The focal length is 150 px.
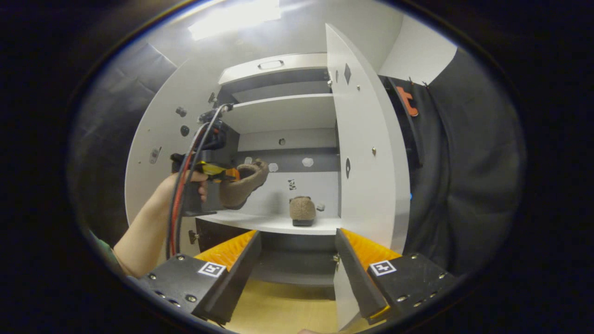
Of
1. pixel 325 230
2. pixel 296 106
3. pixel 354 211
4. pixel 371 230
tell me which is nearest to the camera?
pixel 371 230

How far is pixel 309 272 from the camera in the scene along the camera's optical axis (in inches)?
17.39

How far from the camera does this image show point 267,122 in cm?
62.4

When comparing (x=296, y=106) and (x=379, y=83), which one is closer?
(x=379, y=83)

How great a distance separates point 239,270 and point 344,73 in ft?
1.120

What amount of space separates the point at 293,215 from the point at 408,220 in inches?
12.93

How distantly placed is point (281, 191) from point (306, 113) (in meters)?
0.394

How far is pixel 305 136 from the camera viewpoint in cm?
68.4

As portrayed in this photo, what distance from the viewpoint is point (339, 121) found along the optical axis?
13.44 inches

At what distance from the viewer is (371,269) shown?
6.1 cm

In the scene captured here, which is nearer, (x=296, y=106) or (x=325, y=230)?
(x=325, y=230)

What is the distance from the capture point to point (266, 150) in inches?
27.71

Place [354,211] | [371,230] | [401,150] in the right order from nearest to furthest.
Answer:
[401,150], [371,230], [354,211]

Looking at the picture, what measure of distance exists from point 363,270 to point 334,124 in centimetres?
65.6

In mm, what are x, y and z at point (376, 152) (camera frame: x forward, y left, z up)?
(130, -77, 20)

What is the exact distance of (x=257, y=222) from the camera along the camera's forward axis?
0.429 meters

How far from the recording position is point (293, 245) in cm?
57.4

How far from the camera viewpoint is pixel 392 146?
0.097m

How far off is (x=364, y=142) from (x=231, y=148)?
661mm

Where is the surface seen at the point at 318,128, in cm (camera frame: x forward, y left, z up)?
(68.1, -10.1, 22.9)

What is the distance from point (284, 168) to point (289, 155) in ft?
0.228

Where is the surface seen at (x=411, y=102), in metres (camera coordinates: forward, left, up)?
(0.679, -0.777, 0.528)

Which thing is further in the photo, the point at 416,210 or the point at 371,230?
the point at 416,210
